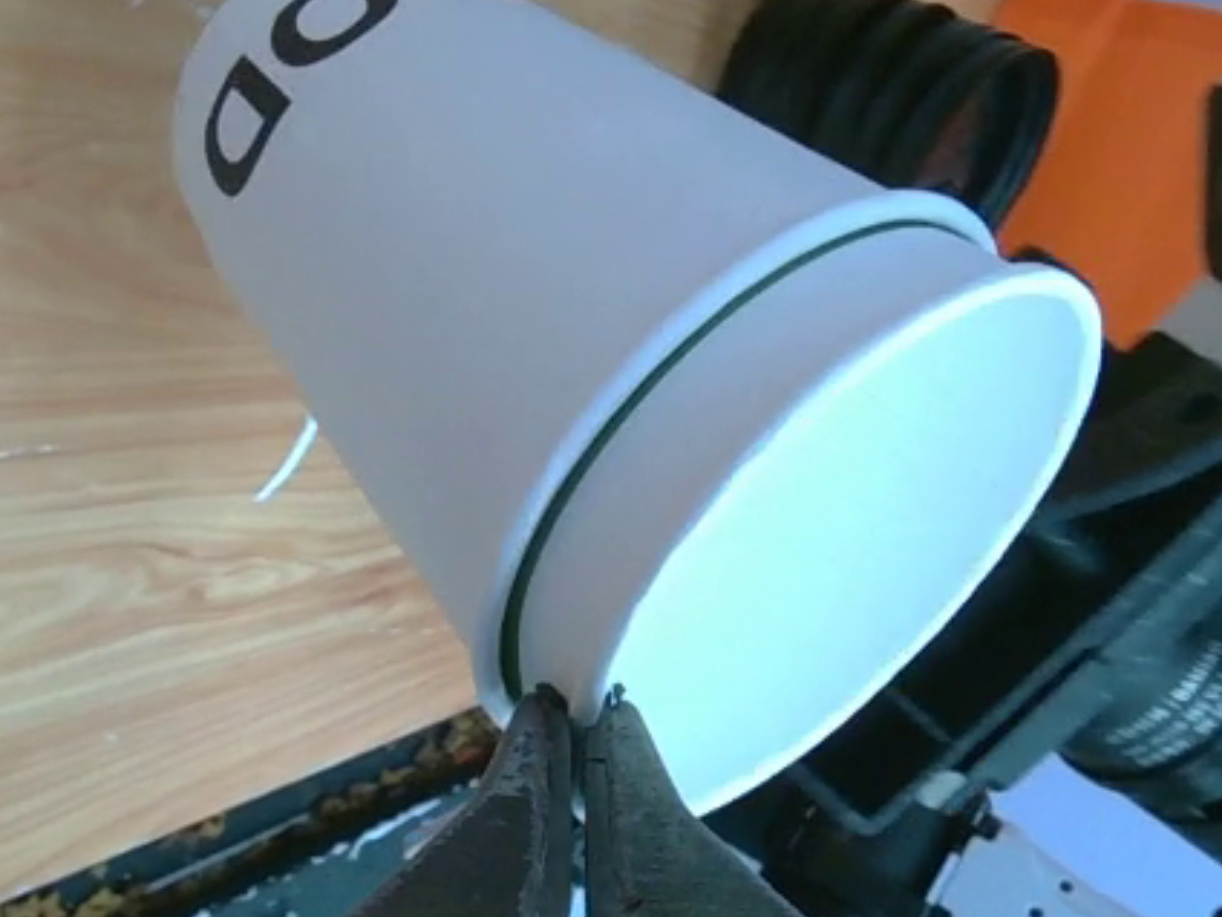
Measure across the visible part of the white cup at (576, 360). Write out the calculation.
True size ≈ 7.4 cm
Edges: (452, 621), (703, 96)
Apparent size = √((703 - 452)² + (621 - 96)²) = 582 px
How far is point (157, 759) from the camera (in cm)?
32.7
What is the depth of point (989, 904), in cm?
52.5
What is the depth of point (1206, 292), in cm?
26.0
